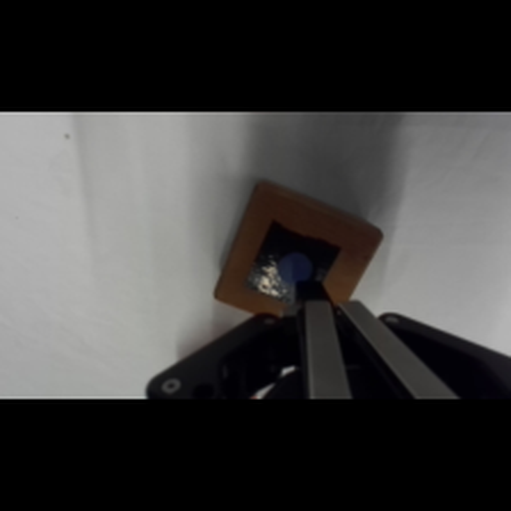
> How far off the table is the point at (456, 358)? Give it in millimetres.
It's 138 millimetres up.
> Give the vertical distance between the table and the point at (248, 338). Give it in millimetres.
Its height is 129 millimetres.
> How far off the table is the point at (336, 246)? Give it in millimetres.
It's 35 millimetres up.
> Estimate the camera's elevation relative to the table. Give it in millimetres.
It's 216 millimetres up.
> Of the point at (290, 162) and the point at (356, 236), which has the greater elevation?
The point at (356, 236) is higher.
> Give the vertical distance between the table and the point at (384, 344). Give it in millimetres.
Its height is 139 millimetres.
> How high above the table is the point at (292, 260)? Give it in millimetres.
It's 36 millimetres up.
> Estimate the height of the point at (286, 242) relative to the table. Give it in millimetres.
Its height is 35 millimetres.
